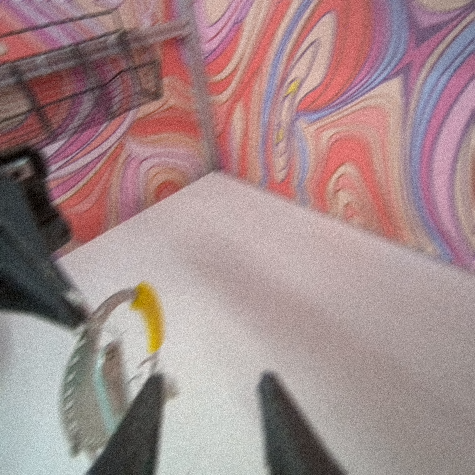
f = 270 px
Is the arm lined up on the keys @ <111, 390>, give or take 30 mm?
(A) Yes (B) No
(B)
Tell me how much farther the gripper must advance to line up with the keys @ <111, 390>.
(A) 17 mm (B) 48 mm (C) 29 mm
(C)
